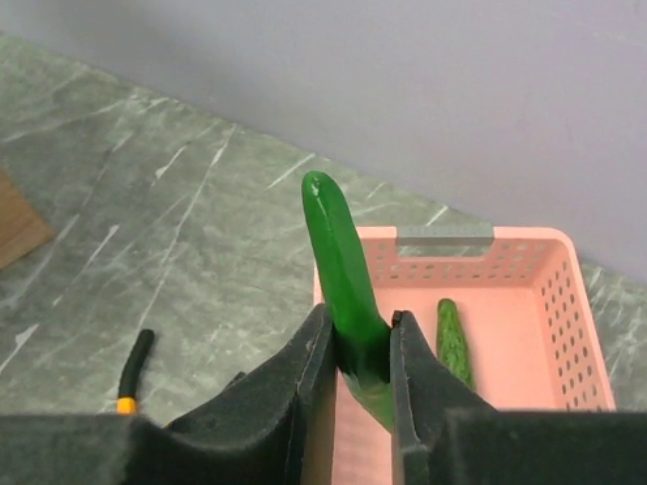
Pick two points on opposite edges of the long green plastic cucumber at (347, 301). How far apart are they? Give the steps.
Physical size ~ 1.0 cm
Edge pixels: (327, 306), (373, 296)
Size in the image = sqrt((373 - 327)**2 + (306 - 296)**2) = 47 px
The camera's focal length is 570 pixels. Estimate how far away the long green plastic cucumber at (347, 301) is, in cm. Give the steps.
Distance from the camera = focal length * physical size / size in the image = 570 * 1.0 / 47 = 12.1 cm
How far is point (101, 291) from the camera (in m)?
0.495
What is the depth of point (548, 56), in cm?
40.0
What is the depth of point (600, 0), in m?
0.352
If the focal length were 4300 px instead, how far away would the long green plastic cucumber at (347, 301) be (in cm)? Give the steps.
Distance from the camera = focal length * physical size / size in the image = 4300 * 1.0 / 47 = 91.5 cm
